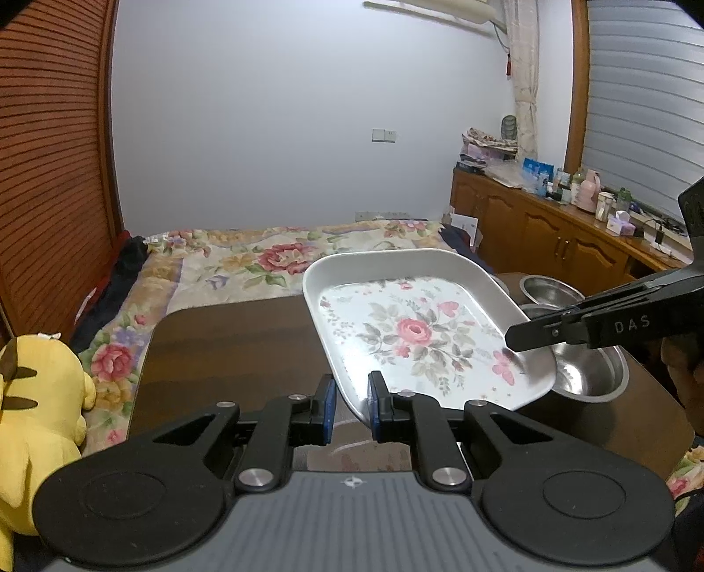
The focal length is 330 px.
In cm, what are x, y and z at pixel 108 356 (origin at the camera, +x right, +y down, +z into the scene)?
(-57.1, 11.6, 59.4)

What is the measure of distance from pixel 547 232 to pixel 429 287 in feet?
5.20

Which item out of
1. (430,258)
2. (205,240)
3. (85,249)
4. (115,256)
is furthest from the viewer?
(205,240)

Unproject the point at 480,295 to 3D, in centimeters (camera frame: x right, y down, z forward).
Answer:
(9.4, -0.9, 23.4)

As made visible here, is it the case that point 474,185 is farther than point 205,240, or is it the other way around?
point 474,185

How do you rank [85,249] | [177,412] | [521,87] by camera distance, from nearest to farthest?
[177,412] < [85,249] < [521,87]

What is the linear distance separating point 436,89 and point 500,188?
864 millimetres

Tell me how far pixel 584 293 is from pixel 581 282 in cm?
5.5

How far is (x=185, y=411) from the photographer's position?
283 mm

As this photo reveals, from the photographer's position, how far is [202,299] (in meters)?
0.91

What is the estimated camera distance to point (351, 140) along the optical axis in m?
1.96

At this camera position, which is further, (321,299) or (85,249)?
(85,249)

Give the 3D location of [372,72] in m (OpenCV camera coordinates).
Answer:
(0.114, -1.519, 1.728)

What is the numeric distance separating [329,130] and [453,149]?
0.93 metres

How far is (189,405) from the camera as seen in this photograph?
28.9 cm

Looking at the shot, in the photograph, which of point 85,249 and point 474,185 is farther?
point 474,185

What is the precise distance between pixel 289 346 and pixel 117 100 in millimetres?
2174

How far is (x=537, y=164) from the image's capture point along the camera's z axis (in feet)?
5.67

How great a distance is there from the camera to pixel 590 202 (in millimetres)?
1357

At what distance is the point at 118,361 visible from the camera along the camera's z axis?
59.9 centimetres

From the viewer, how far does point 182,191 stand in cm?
180.6

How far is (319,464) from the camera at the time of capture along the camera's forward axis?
0.25m

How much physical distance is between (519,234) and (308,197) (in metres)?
1.35
